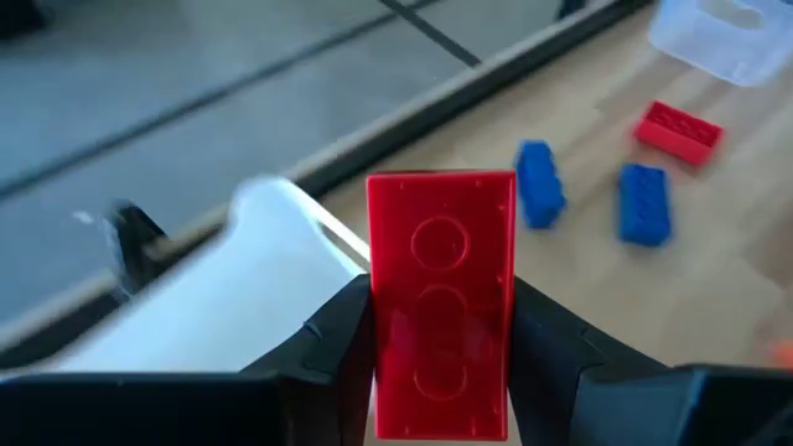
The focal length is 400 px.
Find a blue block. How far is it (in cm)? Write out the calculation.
Pixel: (540, 196)
Endpoints: (529, 140), (548, 227)
Apparent span = √((548 − 529)² + (227 − 140)²) = 89 px
Physical span ≈ 7.2 cm
Distance from the camera = focal length × physical span ÷ apparent span = 400 × 7.2 ÷ 89 = 32.4 cm
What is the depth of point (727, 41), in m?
0.389
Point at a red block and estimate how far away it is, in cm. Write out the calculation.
Pixel: (441, 212)
Endpoints: (373, 305), (512, 305)
Apparent span = 512 − 373 = 139 px
Physical span ≈ 3.0 cm
Distance from the camera = focal length × physical span ÷ apparent span = 400 × 3.0 ÷ 139 = 8.6 cm
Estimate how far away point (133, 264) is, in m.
0.267
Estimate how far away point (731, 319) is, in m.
0.277
